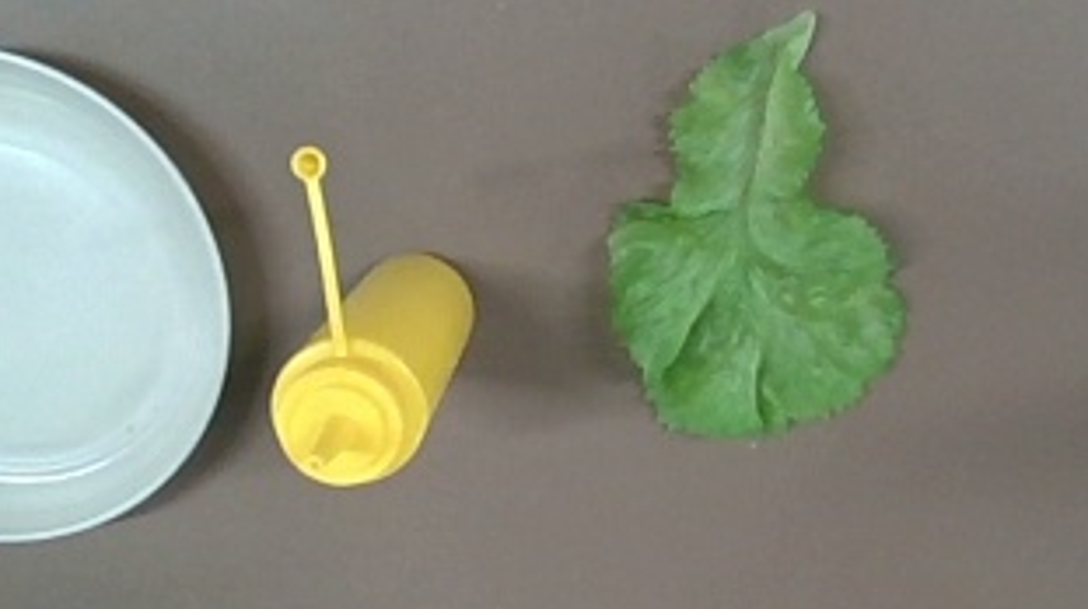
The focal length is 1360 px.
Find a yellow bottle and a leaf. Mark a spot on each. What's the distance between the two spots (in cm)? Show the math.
Yellow bottle: pixel (358, 390), depth ≈ 40.5 cm
Leaf: pixel (757, 302), depth ≈ 53.6 cm
Gap across the image ≈ 12.9 cm
Depth gap = 53.6 - 40.5 = 13.1 cm
Straight-line distance = √(gap across the image² + depth gap²) = √(12.9² + 13.1²) = 18.4 cm
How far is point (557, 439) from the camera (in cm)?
56.8
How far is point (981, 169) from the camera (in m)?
0.54
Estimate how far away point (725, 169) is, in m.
0.52
